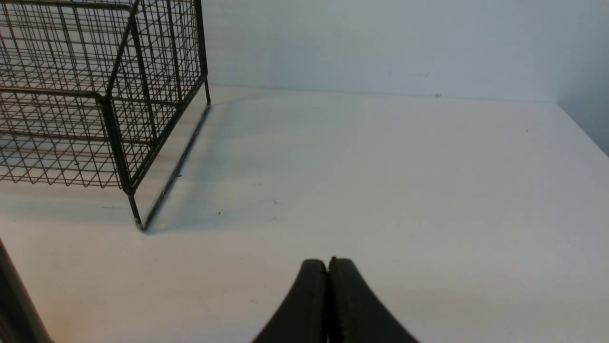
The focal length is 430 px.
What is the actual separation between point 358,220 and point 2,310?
9.47 inches

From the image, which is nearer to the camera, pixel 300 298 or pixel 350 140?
pixel 300 298

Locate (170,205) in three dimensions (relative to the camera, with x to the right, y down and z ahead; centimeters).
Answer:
(-11.8, 2.2, 35.6)

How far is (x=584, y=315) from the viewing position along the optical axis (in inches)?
11.18

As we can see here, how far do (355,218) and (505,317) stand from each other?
0.129 meters

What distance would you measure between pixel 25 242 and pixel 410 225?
0.290 meters

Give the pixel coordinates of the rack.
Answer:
(119, 118)

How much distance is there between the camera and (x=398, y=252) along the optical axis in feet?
1.065

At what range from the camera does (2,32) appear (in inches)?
21.09

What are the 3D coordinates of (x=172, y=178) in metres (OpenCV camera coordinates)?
(-0.126, -0.001, 0.386)

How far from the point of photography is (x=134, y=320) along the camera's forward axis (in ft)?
0.870

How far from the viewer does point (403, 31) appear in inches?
20.22

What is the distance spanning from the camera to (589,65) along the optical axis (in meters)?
0.523

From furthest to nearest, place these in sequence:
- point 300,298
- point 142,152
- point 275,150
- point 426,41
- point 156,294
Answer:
1. point 426,41
2. point 275,150
3. point 142,152
4. point 156,294
5. point 300,298

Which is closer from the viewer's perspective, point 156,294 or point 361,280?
point 361,280

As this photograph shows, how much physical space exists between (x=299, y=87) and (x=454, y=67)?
0.195 meters

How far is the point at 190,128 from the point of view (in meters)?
0.461

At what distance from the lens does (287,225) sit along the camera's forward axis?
13.55 inches
